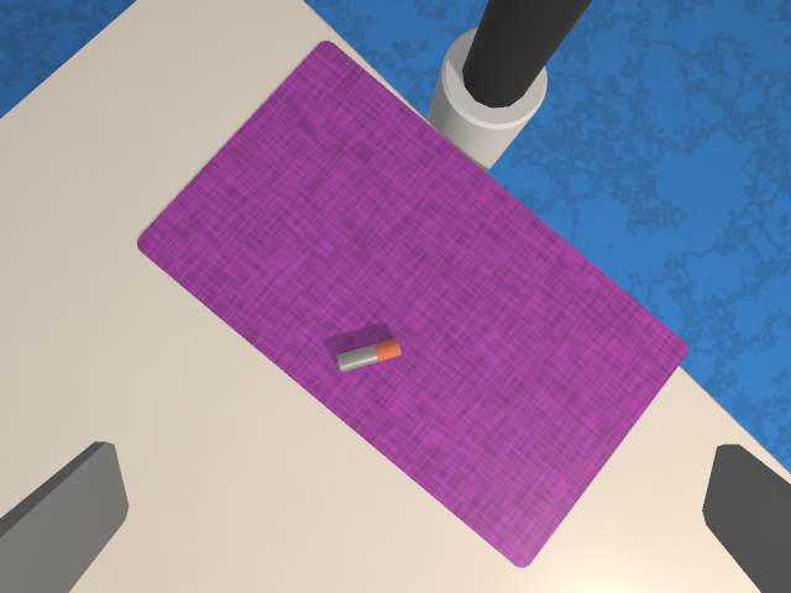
**Question:** What's the left-right separation from the fingertips to pixel (45, 163)? In mm, please. Return JSON. Use signs: + is right.
**Answer:** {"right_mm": -293}

**Question:** wrist camera vertical offset from the gripper axis to pixel (80, 110)
In mm, please. Return JSON. Count up as positive.
**Answer:** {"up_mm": 97}

**Question:** What's the forward offset of pixel (45, 163) from the fingertips along the tool axis? In mm, please. Return JSON.
**Answer:** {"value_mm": 292}

**Question:** The battery at (368, 355), relative to the gripper: left side or right side? Return JSON.
**Answer:** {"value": "left"}

**Question:** The battery at (368, 355): still ahead of the fingertips after they advance 100 millimeters in the direction they face? Return JSON.
**Answer:** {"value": true}

**Question:** What depth does the camera see pixel (251, 567) at? In mm, please. Return JSON.
**Answer:** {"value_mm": 341}

**Question:** In the photo, does pixel (80, 110) appear to the left of the hand? Return JSON.
**Answer:** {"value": true}

